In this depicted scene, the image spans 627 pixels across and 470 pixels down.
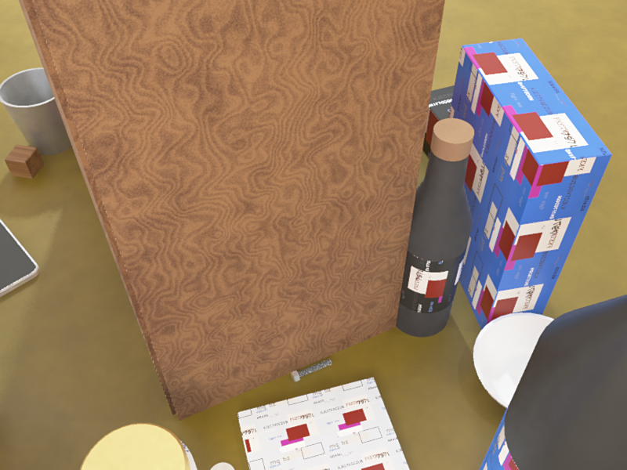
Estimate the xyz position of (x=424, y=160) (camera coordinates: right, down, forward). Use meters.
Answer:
(0.138, -0.092, 0.807)

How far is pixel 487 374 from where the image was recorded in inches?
23.33

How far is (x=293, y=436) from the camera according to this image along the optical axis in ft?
1.804

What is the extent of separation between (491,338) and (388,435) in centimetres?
14.0

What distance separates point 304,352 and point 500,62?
310 millimetres

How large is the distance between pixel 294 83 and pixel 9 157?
530mm

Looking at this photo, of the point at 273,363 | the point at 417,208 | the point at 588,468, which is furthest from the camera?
the point at 273,363

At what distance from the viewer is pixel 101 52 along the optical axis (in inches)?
12.28

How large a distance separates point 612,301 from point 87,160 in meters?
0.285

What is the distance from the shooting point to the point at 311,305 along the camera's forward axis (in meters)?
0.547

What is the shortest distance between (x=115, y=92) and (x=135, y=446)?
25.9 centimetres

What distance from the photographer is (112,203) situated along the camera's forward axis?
14.84 inches

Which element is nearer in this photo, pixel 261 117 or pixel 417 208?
pixel 261 117

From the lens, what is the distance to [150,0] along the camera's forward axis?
305mm

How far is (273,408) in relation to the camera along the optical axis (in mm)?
567

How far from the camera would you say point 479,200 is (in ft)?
1.945

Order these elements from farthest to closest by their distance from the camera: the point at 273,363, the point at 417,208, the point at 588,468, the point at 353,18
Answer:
the point at 273,363, the point at 417,208, the point at 353,18, the point at 588,468

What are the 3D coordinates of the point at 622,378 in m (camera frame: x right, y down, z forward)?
(0.145, 0.067, 0.304)

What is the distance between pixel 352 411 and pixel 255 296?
0.480ft

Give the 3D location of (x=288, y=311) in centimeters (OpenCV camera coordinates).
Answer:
(-2.0, 6.3, 53.7)

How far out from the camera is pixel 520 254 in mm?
549

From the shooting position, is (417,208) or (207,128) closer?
(207,128)
